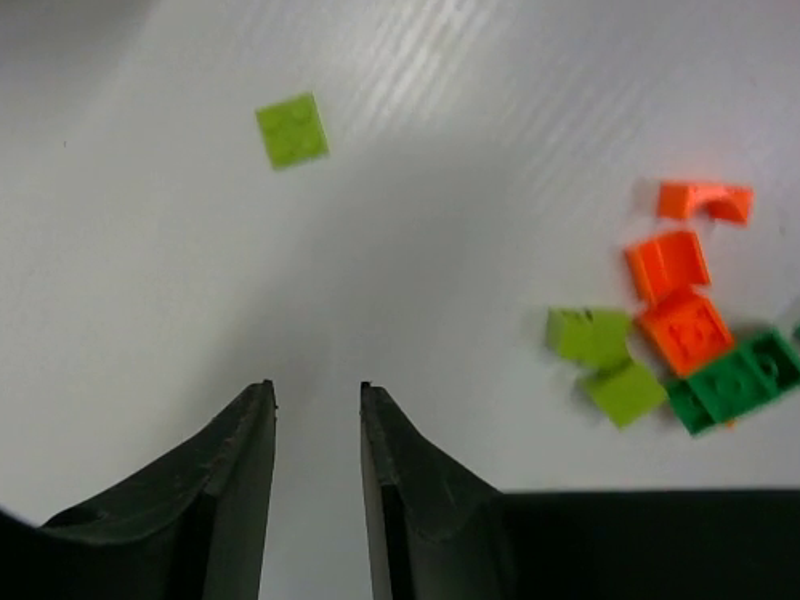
With y pointing up, when moving the mouse from the lime-green lego at pixel x=292, y=124 to the orange lego at pixel x=686, y=329, is the vertical offset negative or positive? Negative.
Sweeping the lime-green lego at pixel x=292, y=124 farther from the orange lego at pixel x=686, y=329: fingers go on which side of the lime-green lego at pixel x=292, y=124, right or left, in the camera view? Right.
Which side of the orange lego at pixel x=686, y=329 is its near side to the gripper, left or right, as the camera sees it? Left.
